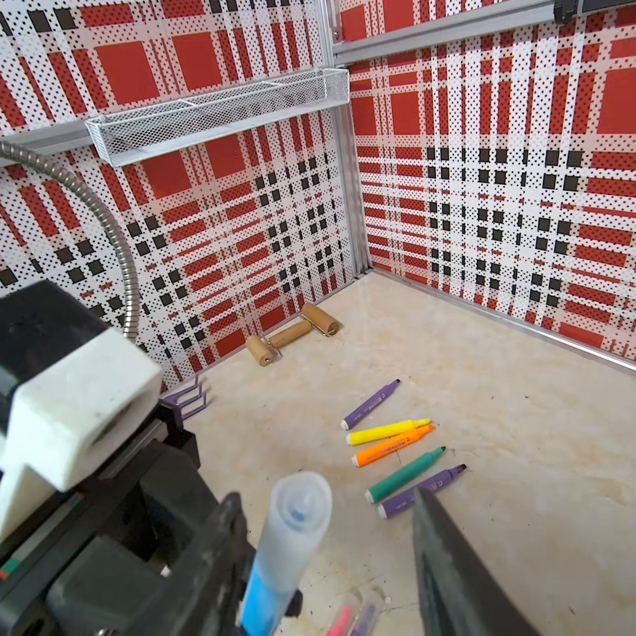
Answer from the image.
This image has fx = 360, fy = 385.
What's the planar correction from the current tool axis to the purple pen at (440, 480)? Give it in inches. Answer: 5.3 inches right, 11.0 inches down.
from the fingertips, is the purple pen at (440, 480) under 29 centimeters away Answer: No.
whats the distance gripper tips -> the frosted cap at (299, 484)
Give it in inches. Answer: 0.6 inches.
